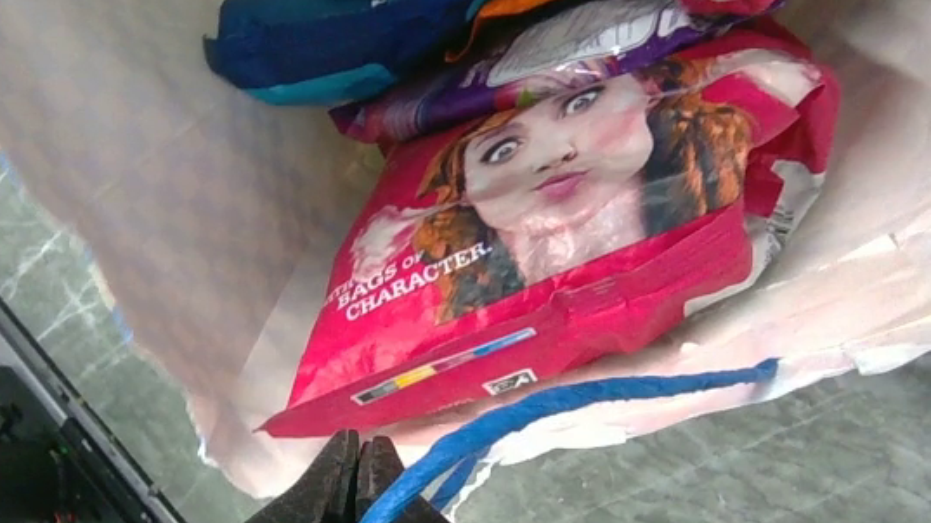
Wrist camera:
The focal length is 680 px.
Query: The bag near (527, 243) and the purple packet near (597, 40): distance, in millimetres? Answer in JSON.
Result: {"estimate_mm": 68}
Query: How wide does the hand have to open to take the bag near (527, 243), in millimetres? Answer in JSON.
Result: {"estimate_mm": 82}
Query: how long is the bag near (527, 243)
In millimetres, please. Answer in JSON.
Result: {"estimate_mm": 147}
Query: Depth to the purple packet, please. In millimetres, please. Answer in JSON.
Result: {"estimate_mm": 196}
